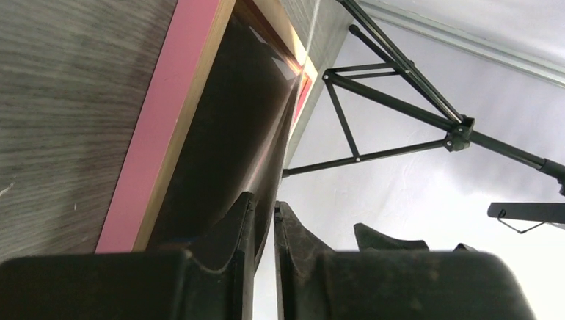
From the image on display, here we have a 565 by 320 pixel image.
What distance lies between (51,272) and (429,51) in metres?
0.80

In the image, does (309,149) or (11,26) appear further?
(309,149)

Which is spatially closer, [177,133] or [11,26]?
[11,26]

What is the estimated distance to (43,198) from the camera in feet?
0.40

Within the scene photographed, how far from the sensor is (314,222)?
0.80 m

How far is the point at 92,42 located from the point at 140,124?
50mm

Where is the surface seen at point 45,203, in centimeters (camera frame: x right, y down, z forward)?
(-9.5, 1.8, 12.3)

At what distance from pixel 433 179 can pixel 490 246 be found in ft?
0.66

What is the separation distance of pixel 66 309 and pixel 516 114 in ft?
2.81

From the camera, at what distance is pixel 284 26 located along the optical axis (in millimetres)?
234

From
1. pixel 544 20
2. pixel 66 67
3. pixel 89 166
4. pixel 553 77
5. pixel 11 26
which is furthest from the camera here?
pixel 553 77

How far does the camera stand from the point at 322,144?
0.77 meters

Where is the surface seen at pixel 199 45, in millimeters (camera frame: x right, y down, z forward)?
(-39, -53, 147)

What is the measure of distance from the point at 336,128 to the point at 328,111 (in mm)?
43

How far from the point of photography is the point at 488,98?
27.62 inches

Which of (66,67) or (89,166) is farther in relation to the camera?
(89,166)

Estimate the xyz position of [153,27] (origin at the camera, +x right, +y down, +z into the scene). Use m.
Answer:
(-0.057, -0.059, 0.139)

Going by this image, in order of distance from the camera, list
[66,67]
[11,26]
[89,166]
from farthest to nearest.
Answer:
1. [89,166]
2. [66,67]
3. [11,26]

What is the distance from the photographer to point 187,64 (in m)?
0.15

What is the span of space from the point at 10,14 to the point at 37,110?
3.1cm

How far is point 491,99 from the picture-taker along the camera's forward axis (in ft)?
2.30

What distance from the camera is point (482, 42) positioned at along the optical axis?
67.4 cm

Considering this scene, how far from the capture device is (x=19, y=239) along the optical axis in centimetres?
11.9
